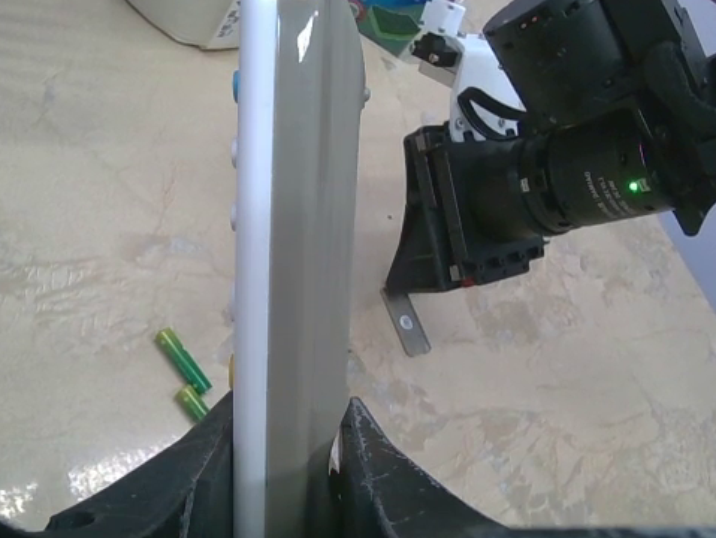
- From the camera's viewpoint, is point (9, 203) closer in than point (606, 97)? Return a boolean.
- false
- What's the z-distance of point (100, 383) from the camera? Report lengths in centimeters.
- approx. 30.2 centimetres
- Estimate how far point (9, 203) lies from point (100, 383) in the physical scene. Report lengths in centimeters.
- approx. 11.8 centimetres
- What's the camera's distance to point (87, 195)? Report lengths in centimeters.
- approx. 35.2 centimetres
